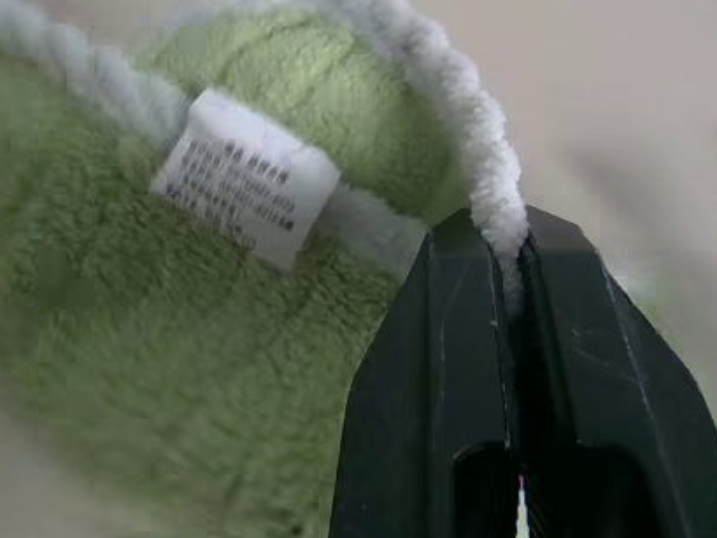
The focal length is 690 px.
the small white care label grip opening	23 mm.
